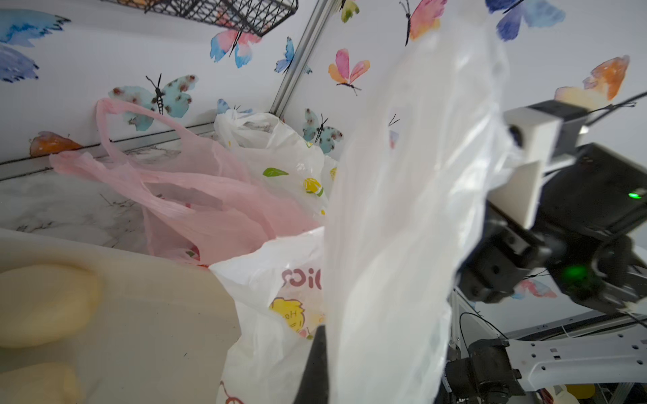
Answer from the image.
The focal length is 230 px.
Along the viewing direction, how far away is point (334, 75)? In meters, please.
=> approximately 0.650 m
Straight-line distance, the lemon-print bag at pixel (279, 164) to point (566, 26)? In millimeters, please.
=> approximately 608 mm
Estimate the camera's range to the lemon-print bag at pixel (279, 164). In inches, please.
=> approximately 18.8 in
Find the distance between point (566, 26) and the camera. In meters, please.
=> approximately 0.435 m
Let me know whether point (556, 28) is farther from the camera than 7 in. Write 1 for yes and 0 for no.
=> 1
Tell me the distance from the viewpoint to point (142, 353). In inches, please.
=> approximately 10.3 in
